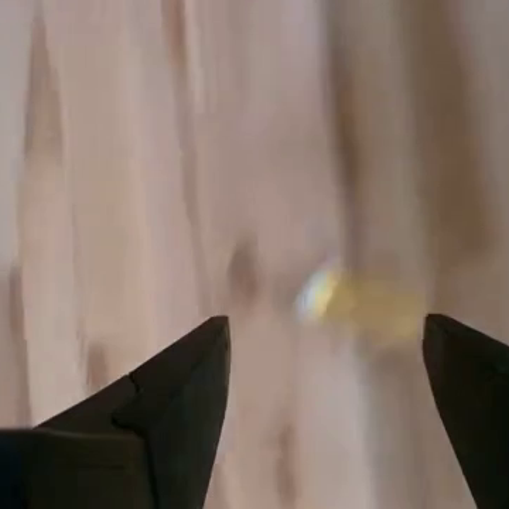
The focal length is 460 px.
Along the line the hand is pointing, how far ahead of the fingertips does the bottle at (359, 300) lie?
15.3 cm

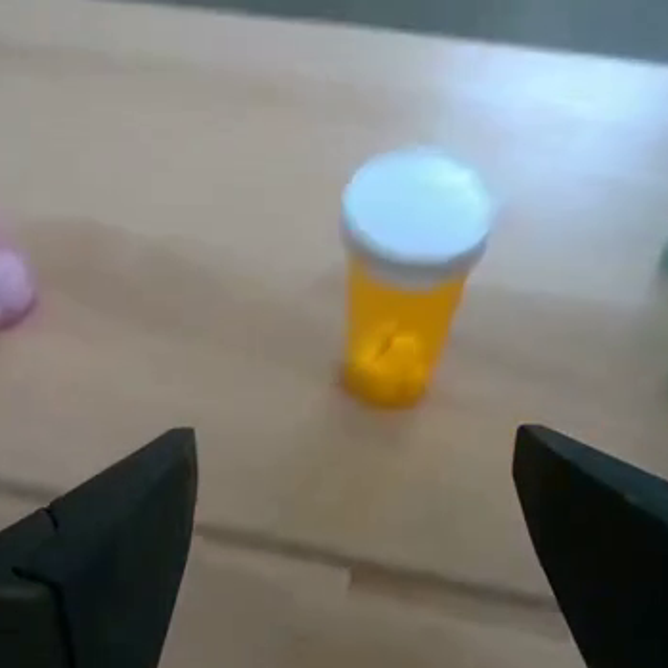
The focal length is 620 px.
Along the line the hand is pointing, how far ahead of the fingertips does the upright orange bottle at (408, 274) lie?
0.5 cm

